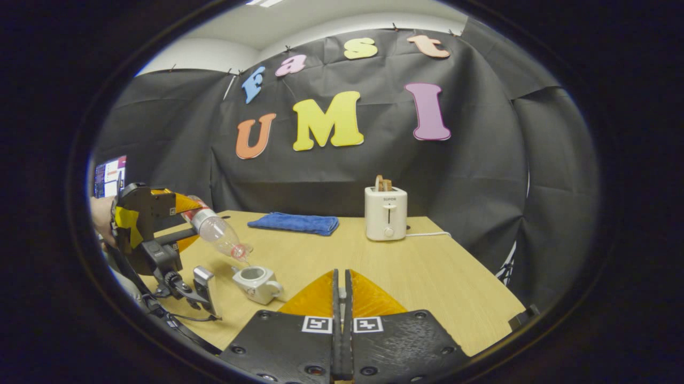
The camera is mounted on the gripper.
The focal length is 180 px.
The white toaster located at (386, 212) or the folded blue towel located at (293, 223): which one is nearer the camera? Looks like the white toaster.
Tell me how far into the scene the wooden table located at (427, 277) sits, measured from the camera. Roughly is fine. The depth is 12 inches.
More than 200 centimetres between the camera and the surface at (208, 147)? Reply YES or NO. NO
